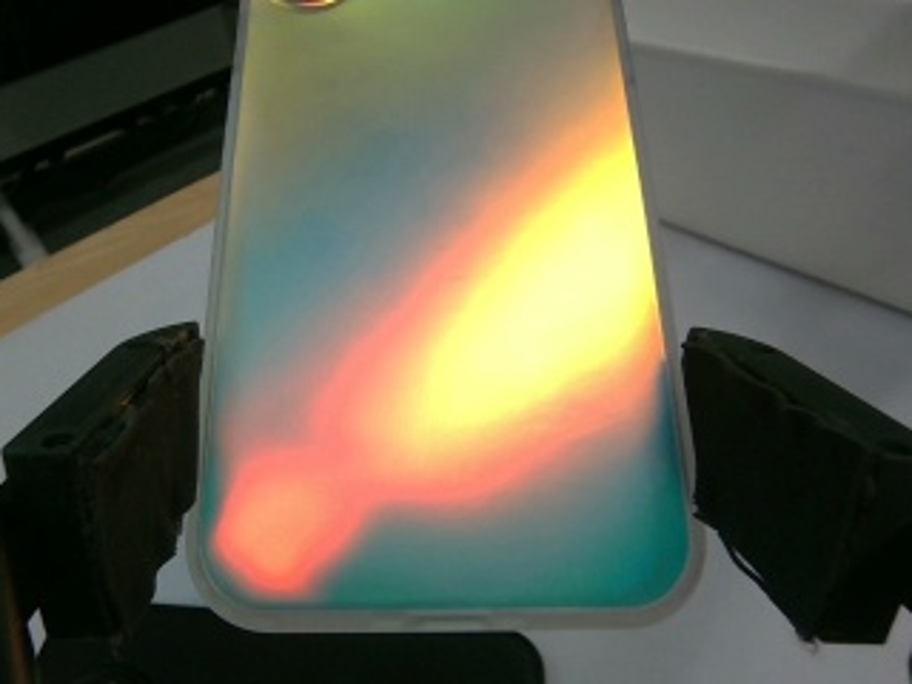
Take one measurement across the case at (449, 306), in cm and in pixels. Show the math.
Physical span ≈ 7.8 cm
Edges: (212, 306), (665, 306)
Apparent span = 665 - 212 = 453 px
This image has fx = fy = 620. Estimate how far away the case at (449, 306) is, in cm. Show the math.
Distance from the camera = focal length * physical span / apparent span = 620 * 7.8 / 453 = 10.7 cm
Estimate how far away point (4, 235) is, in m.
1.701
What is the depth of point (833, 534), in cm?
6.9
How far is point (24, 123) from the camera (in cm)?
145.7
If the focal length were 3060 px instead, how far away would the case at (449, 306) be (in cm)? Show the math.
Distance from the camera = focal length * physical span / apparent span = 3060 * 7.8 / 453 = 52.7 cm
